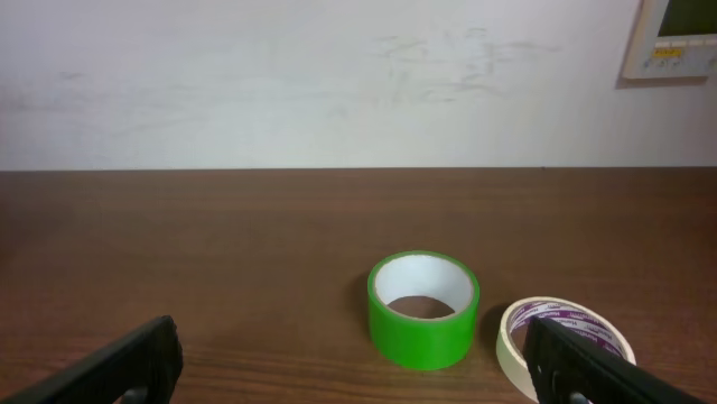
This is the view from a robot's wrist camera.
- In a horizontally mirrored copy of this shot, the white tape roll seen at x=566, y=312 sits on which side of the green tape roll seen at x=424, y=343, left or right?
= left
- Suppose the white tape roll seen at x=566, y=312 gets carried past the green tape roll seen at x=424, y=343 to its far side. Would it go left or right across the image?
= left
